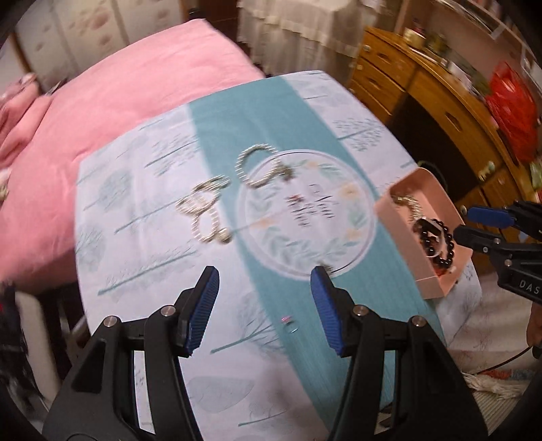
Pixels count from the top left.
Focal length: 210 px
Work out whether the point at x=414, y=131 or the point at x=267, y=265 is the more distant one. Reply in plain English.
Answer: Looks like the point at x=414, y=131.
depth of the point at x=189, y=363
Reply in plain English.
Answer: Maybe 20.4 cm.
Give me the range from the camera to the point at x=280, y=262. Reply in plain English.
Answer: About 26.1 cm from the camera.
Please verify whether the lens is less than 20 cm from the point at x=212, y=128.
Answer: no
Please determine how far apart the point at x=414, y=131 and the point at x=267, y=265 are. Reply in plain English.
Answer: Roughly 118.8 cm in a straight line.
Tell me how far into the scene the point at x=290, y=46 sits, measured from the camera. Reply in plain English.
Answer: 105.6 cm.
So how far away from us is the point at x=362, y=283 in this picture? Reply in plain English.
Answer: About 24.7 cm from the camera.
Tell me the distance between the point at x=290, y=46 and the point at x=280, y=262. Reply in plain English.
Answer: The distance is about 142.5 cm.
